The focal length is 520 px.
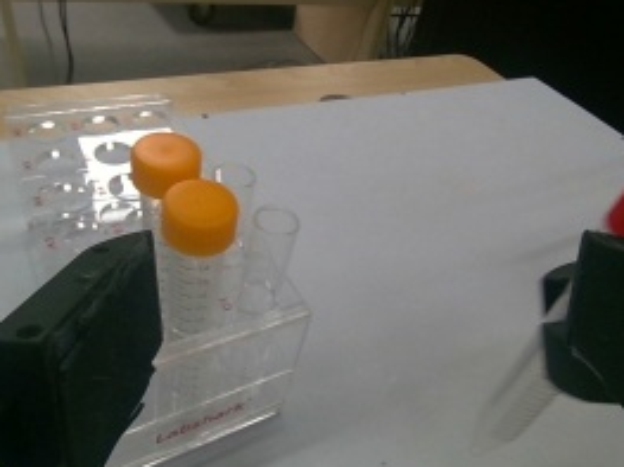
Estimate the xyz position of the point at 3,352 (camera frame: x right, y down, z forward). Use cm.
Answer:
(-3.8, 1.5, 6.2)

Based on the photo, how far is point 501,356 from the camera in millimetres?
279

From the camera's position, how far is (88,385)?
7.0 centimetres

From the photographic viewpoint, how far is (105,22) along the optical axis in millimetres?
2072

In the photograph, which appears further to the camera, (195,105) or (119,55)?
(119,55)

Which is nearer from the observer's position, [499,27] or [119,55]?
[499,27]

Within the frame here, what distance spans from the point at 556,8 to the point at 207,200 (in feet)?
4.030

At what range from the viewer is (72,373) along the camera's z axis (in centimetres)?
6.5

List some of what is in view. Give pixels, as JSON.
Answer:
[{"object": "clear rack", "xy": [212, 370]}]

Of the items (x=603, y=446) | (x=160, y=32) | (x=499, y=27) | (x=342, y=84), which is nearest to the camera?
(x=603, y=446)

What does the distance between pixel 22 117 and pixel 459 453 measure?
0.827 ft

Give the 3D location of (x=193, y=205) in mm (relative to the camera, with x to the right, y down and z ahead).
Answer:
(-32, -8, 138)

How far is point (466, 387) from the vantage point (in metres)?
0.259

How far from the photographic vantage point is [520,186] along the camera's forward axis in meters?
0.415

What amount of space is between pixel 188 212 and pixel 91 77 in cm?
182.7

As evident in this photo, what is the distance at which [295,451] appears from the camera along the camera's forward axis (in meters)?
0.217

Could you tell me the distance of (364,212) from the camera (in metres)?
0.350

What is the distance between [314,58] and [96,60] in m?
0.863
